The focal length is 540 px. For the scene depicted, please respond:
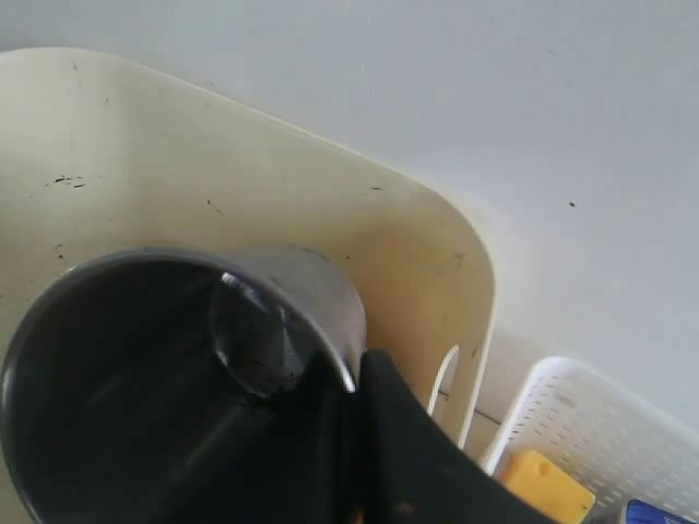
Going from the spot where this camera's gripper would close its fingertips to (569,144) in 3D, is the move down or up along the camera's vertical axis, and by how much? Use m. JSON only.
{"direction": "up", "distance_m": 0.068}

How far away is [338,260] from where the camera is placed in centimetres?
28.1

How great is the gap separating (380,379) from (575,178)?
0.14m

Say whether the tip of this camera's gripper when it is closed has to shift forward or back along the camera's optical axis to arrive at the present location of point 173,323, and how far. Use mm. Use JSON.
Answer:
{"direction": "forward", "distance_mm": 37}

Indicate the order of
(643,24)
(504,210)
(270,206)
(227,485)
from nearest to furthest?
(227,485) → (643,24) → (504,210) → (270,206)

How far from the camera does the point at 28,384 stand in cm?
11.7

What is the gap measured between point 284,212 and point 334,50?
9.0 cm

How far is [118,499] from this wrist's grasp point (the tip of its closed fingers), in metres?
0.06

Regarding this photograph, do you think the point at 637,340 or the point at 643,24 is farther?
the point at 637,340

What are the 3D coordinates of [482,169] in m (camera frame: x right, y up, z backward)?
(0.055, 0.029, -0.218)

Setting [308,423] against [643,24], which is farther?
[643,24]

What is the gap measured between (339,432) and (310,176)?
18.0 centimetres

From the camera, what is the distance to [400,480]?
7.0cm

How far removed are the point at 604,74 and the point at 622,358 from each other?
13.5cm

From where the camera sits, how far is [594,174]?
0.20 meters

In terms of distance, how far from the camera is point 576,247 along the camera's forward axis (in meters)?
0.22

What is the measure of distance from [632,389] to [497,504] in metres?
0.23

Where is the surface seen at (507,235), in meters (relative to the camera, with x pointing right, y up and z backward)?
(0.069, 0.002, -0.233)

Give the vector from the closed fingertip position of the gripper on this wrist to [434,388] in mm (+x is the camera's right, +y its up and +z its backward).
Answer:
(33, -25, -93)

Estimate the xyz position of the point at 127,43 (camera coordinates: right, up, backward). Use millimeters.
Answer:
(-108, 97, -266)

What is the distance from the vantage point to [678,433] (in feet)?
0.79

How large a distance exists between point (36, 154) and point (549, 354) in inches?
11.03

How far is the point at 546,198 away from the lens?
0.698ft

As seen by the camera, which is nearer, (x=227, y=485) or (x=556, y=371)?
(x=227, y=485)

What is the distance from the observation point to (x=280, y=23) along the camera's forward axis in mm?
218

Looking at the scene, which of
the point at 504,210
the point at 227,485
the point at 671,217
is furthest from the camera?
the point at 504,210

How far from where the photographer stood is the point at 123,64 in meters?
0.26
